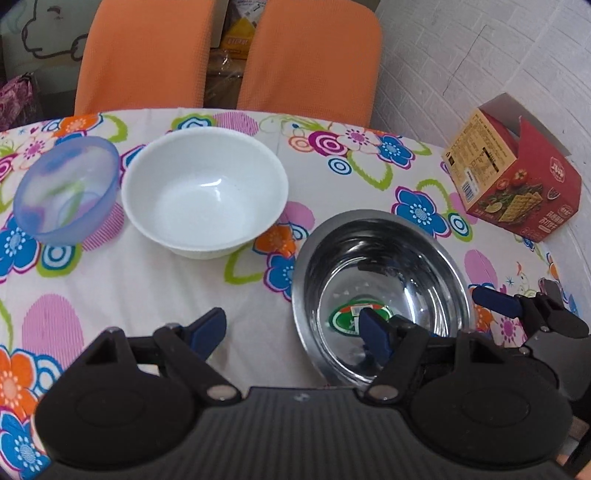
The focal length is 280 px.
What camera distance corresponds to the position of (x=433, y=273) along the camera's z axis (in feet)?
0.675

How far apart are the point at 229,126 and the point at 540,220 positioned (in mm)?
476

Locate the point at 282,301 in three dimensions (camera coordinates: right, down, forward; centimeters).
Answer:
(-1.6, 4.0, 19.3)

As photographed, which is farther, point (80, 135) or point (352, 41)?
point (352, 41)

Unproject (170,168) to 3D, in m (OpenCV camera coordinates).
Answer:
(-0.106, -0.061, 0.193)

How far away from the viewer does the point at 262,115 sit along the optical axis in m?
0.308

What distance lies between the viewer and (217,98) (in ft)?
2.629

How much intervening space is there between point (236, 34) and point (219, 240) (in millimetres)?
937

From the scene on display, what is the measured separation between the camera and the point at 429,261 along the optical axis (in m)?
0.206

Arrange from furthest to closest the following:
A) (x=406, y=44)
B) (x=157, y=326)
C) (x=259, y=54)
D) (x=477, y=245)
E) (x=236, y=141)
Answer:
1. (x=406, y=44)
2. (x=259, y=54)
3. (x=477, y=245)
4. (x=236, y=141)
5. (x=157, y=326)

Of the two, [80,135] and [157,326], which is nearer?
[157,326]

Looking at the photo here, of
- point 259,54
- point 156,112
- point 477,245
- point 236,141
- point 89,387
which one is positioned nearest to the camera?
point 89,387

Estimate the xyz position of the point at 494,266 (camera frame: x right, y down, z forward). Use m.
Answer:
(0.242, 0.027, 0.292)

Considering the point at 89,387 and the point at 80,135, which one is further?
the point at 80,135

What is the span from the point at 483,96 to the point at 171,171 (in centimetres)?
67.4

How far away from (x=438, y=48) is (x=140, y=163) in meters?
0.831

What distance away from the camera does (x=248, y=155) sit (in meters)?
0.205

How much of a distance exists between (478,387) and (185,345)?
0.089 m

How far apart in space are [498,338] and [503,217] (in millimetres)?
189

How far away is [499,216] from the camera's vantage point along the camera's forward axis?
32.8 centimetres

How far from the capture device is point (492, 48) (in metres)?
0.412

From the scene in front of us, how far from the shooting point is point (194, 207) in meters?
0.211

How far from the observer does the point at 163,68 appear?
497 mm
